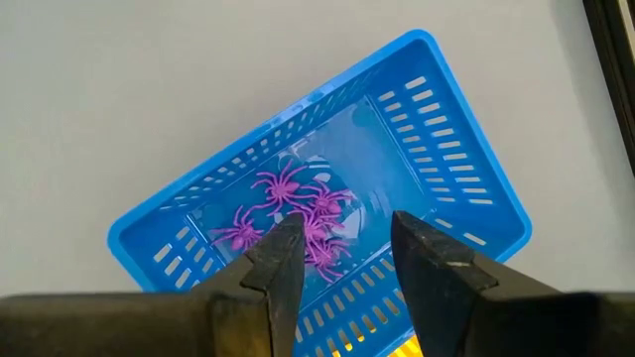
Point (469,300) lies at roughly 6.1 cm from the camera.
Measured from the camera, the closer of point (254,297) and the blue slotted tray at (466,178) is point (254,297).
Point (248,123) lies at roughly 17.7 cm from the camera.
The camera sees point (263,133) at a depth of 12.2 cm.
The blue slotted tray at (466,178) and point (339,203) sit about 6.9 cm from each other.
